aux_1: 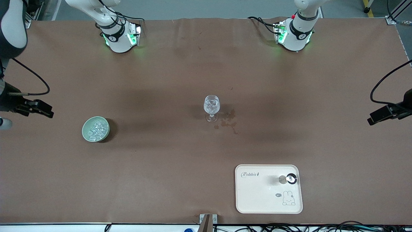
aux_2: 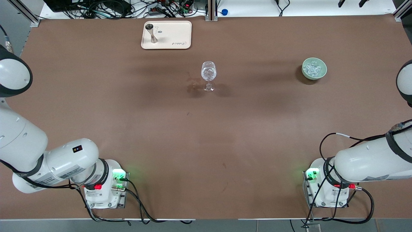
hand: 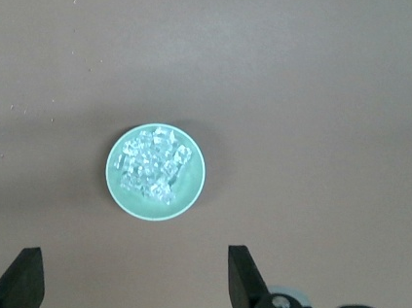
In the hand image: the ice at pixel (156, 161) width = 9 cm
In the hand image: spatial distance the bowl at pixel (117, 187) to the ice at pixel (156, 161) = 7 cm
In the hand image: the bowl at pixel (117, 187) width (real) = 14 cm
